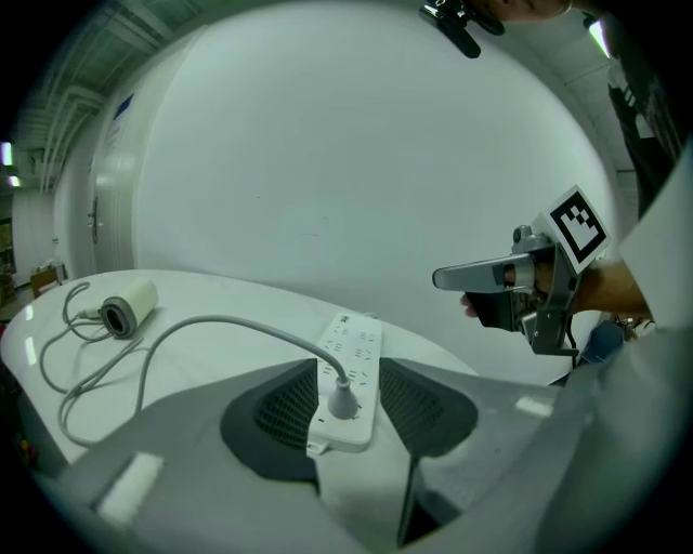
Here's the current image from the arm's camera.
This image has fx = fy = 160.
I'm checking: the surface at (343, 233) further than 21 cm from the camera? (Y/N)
Y.
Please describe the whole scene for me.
In a wide fisheye view, a white table holds a power strip and a pale cylindrical device with a dark end, along with a looping grey cable. On the right, a person's hand is at another gripper-like device carrying a black-and-white square marker. Behind the table is a large plain white wall, with a door and ceiling lights off to the left.
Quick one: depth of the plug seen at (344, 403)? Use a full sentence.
The plug seen at (344, 403) appears at a camera distance of 12.3 cm.
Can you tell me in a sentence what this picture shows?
A gripper's jaws are around a white power strip with a grey cord plugged into it, on a white table.
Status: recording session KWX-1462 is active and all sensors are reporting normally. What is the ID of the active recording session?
The active recording session is KWX-1462.
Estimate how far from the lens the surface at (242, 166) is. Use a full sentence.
In this image, the depth of the surface at (242, 166) is roughly 36.6 cm.
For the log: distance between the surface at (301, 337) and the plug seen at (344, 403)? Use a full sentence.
The distance of the surface at (301, 337) from the plug seen at (344, 403) is about 16.5 cm.
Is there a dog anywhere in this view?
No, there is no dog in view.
